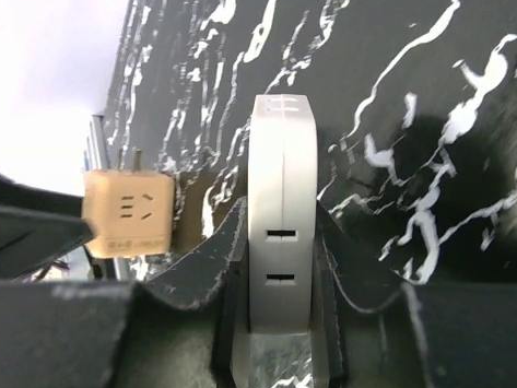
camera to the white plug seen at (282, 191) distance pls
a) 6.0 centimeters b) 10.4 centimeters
b
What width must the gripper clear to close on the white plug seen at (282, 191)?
1.6 centimeters.
